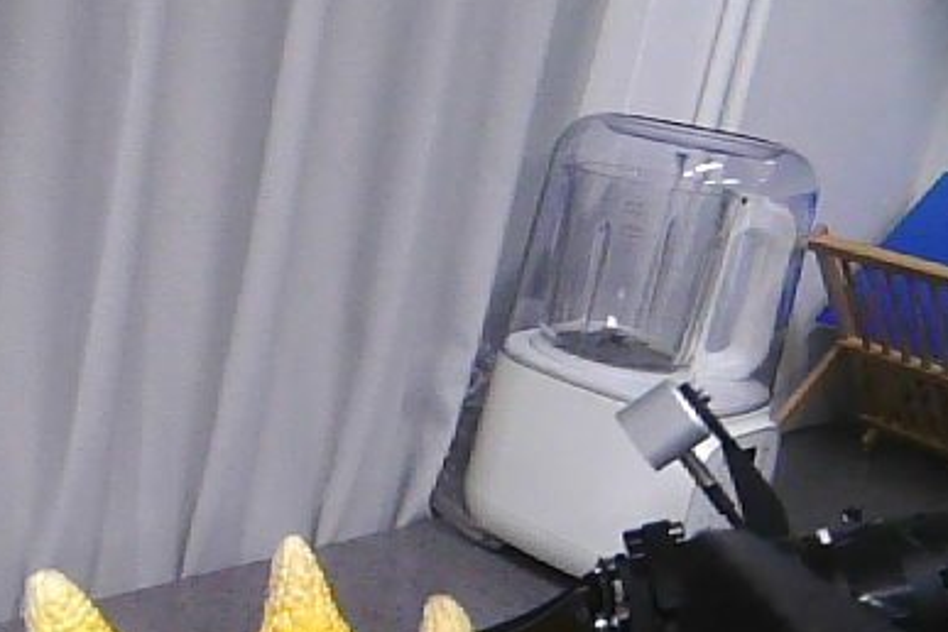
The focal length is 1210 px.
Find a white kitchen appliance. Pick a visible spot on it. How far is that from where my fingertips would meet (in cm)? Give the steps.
Where the fingertips would meet: pixel (312, 622), depth ≈ 12.0 cm
White kitchen appliance: pixel (662, 263), depth ≈ 95.6 cm
Ahead = object depth - fingertip depth = 95.6 - 12.0 = 83.6 cm
Right of the fingertips ≈ 27.6 cm
Down from the fingertips ≈ -7.4 cm
Straight-line distance = √(ahead² + right² + down²) = √(83.6² + 27.6² + (-7.4)²) = 88.3 cm
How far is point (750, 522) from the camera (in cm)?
42.1
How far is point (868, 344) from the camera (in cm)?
136.9
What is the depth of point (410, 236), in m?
0.901
